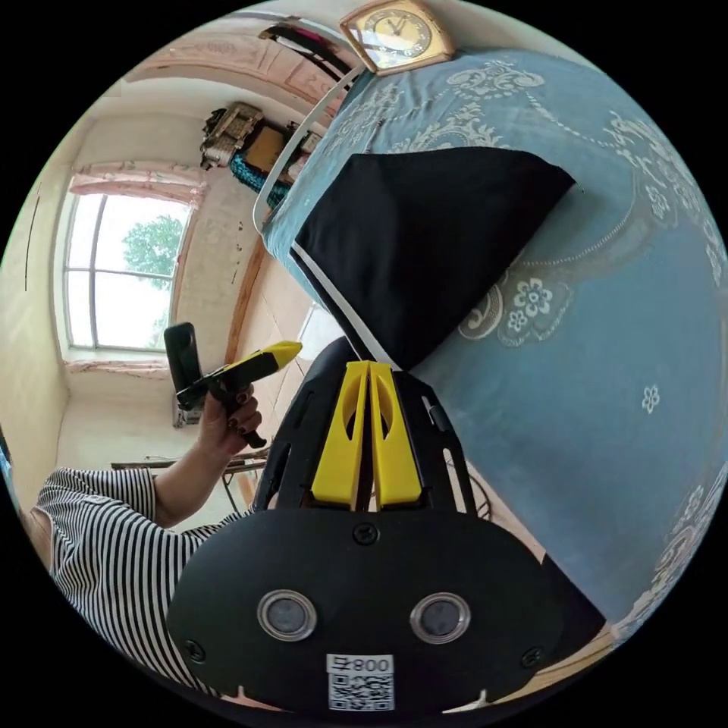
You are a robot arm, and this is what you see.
[request] At what distance from the camera does the spot at pixel x=477, y=243 appear?
(1) 0.16 m
(2) 0.39 m
(3) 0.25 m
[reply] (3) 0.25 m
[request] In this picture, how far from the camera is the spot at pixel x=475, y=338?
(1) 1.17 m
(2) 0.13 m
(3) 0.28 m
(4) 0.57 m
[reply] (3) 0.28 m
[request] How much farther than the spot at pixel x=251, y=202 is the spot at pixel x=200, y=292 from the camera?
(1) 1.26 m
(2) 0.47 m
(3) 0.77 m
(4) 0.29 m
[reply] (2) 0.47 m
[request] Is the spot at pixel x=531, y=474 located more distant from the camera compared to the spot at pixel x=294, y=322?
(1) No
(2) Yes
[reply] (1) No
[request] depth of the spot at pixel x=281, y=320
(1) 0.53 m
(2) 1.17 m
(3) 2.57 m
(4) 0.24 m
[reply] (3) 2.57 m
